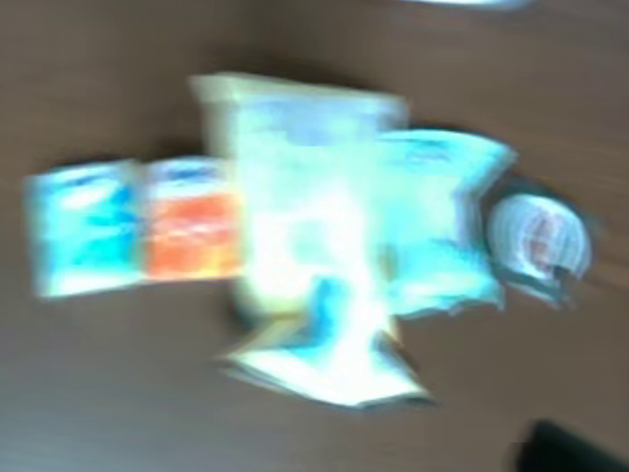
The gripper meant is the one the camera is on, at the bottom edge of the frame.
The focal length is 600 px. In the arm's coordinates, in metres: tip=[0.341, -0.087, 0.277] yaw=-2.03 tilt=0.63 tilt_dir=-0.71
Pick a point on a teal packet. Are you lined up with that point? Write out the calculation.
Teal packet: at (82, 197)
Where the gripper would land if lowered vertically: (146, 367)
Error right in the picture ~ -0.042 m
Error up in the picture ~ 0.099 m
Picture right, in the arm's axes = (cos(yaw), sin(yaw)) = (cos(-2.03), sin(-2.03)) = (-0.443, -0.896)
Picture up, in the arm's axes = (-sin(yaw), cos(yaw)) = (0.896, -0.443)
Move = error right * picture right + error up * picture up = -0.042 * (-0.443, -0.896) + 0.099 * (0.896, -0.443) = (0.107, -0.006) m
New position = tip + move = (0.341, -0.087) + (0.107, -0.006) = (0.448, -0.093) m
Length of the move = sqrt(0.107**2 + (-0.006)**2) = 0.107 m
Lined up (within 0.02 m)? 0.107 >= 0.02, so no
